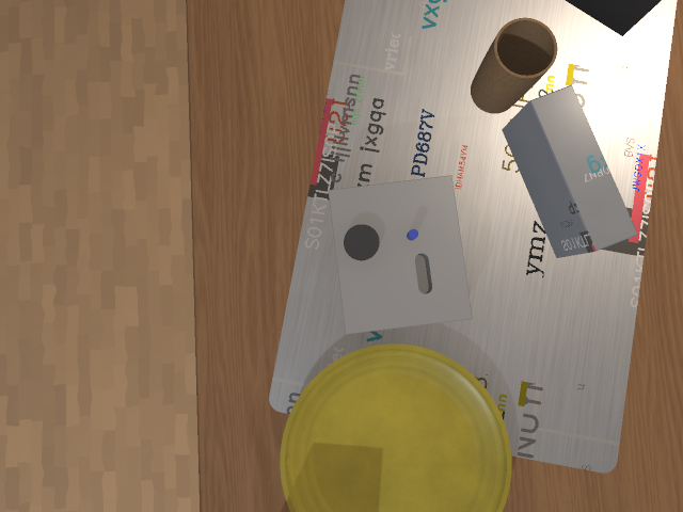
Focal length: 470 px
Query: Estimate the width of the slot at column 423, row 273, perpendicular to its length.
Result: about 10 mm
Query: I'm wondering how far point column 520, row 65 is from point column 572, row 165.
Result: about 103 mm
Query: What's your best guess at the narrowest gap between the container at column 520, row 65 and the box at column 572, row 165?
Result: about 12 mm
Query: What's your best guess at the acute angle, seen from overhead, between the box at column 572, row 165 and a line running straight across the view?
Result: about 69°
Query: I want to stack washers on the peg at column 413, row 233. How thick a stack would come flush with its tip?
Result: about 12 mm
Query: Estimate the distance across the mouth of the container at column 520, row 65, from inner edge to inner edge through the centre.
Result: about 40 mm
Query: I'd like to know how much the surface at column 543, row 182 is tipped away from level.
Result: about 90°
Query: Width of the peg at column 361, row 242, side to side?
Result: about 26 mm
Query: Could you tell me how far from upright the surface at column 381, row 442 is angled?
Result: about 90°
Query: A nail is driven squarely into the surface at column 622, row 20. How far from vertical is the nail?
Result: about 90°
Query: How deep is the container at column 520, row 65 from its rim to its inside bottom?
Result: about 67 mm
